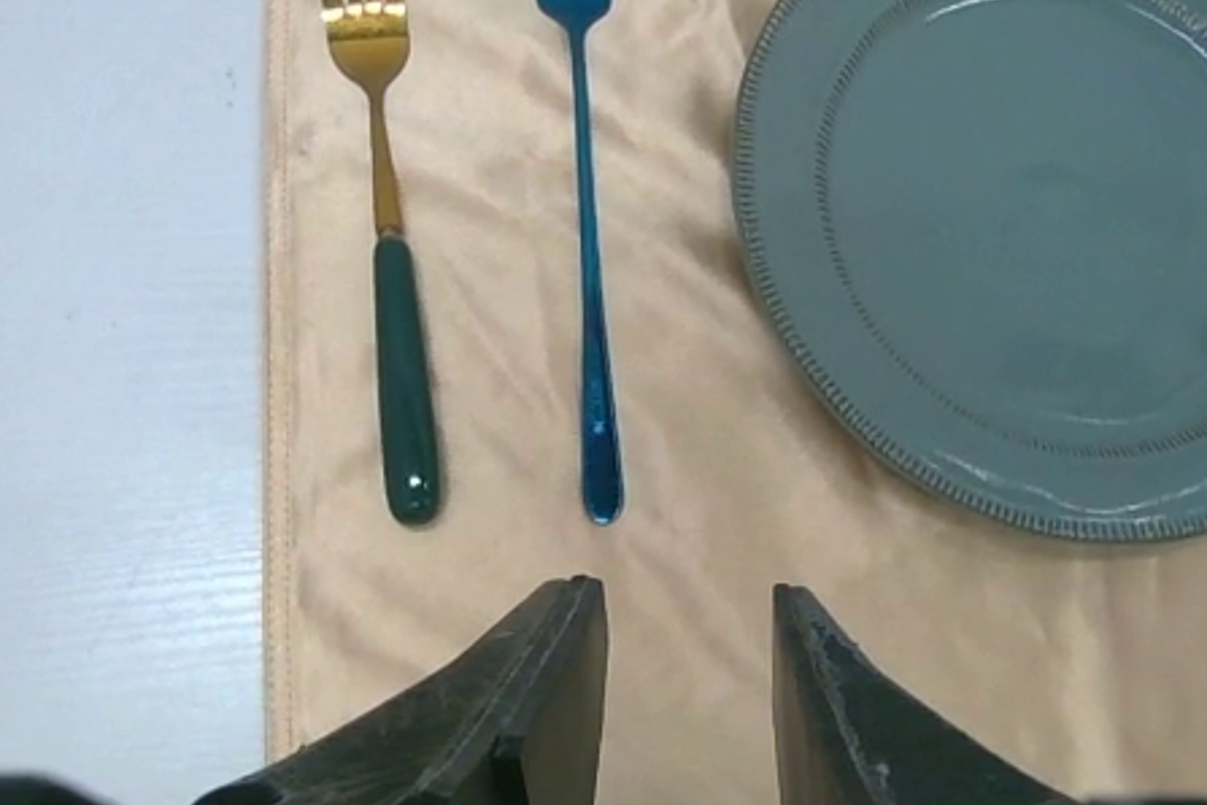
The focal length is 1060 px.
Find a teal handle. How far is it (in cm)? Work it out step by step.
Location: (403, 379)
Endpoints: (393, 235), (415, 523)
Size in pixels = sqrt((415 - 393)**2 + (523 - 235)**2) = 289 px
Actual size ~ 8.2 cm
Distance = focal length * actual size / size in pixels = 1060 * 8.2 / 289 = 30.1 cm
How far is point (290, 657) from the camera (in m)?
0.279
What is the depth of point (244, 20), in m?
0.310
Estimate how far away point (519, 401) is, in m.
0.301
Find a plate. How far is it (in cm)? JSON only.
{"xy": [1065, 203], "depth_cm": 33.4}
